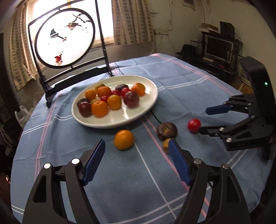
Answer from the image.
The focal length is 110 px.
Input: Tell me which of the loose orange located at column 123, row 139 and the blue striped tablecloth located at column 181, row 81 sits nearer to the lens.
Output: It looks like the loose orange is nearer.
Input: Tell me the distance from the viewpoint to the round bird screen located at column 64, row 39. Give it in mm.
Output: It's about 297 millimetres away.
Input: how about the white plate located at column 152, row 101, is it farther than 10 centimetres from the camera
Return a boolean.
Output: true
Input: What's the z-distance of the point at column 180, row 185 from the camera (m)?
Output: The depth is 0.126 metres.
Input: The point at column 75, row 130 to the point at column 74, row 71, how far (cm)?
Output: ~102.9 centimetres
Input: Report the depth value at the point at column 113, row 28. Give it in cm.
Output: About 74.7 centimetres from the camera.
